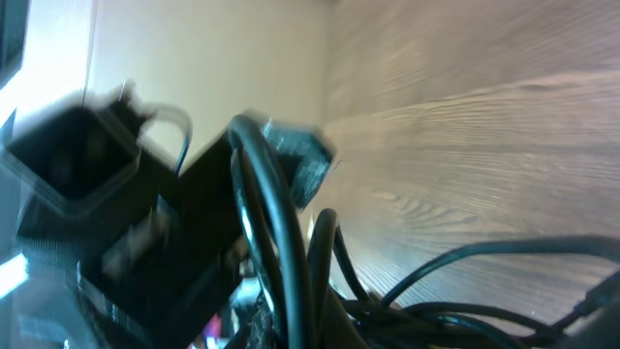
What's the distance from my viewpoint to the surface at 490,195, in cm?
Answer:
The depth is 37.9 cm.
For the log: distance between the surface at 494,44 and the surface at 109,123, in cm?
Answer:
I get 43.3 cm.
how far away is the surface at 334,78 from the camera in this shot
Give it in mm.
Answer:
That's 939 mm.
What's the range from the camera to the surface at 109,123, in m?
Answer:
It's roughly 0.155 m from the lens.
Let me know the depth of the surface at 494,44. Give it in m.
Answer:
About 0.393 m from the camera.
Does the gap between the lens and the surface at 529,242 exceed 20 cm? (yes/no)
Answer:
Yes.
